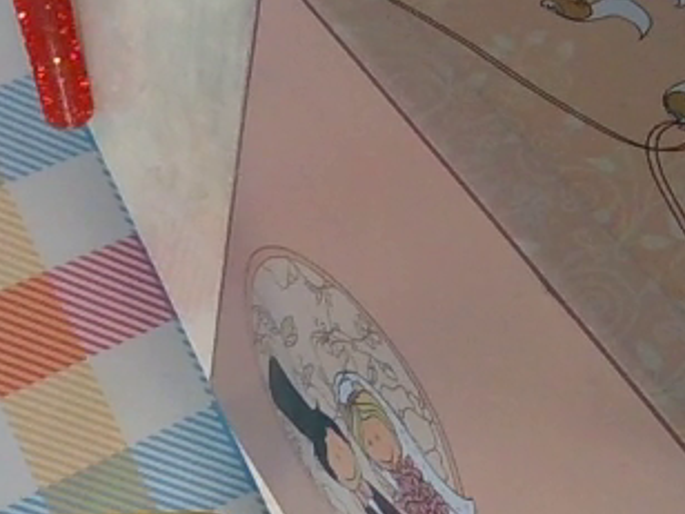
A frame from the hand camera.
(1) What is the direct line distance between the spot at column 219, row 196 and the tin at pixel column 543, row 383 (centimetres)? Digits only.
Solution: 37.8
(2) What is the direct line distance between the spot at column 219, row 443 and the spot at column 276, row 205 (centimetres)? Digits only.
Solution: 57.0
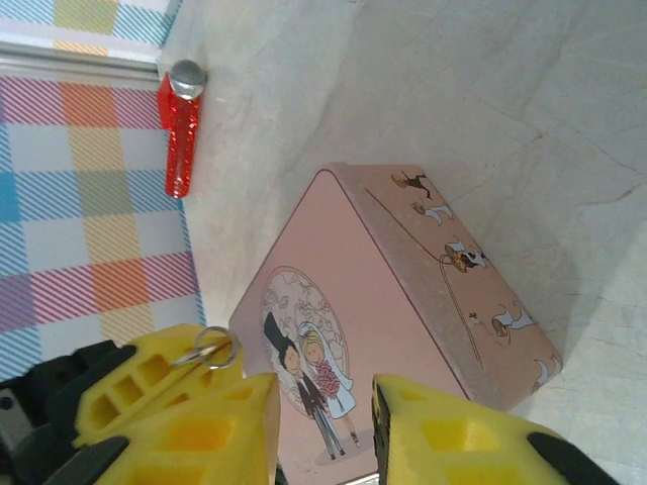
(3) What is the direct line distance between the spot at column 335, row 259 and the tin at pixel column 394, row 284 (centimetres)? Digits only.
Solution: 5.2
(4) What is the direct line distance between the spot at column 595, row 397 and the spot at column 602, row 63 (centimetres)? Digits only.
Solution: 18.0
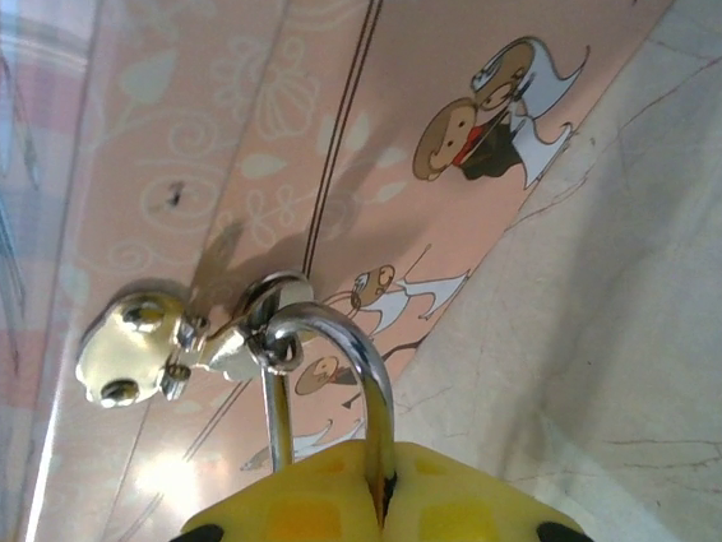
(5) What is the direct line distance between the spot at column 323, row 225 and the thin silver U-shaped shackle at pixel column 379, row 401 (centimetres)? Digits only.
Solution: 2.9
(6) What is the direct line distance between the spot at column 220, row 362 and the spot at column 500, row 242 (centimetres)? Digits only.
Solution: 6.6
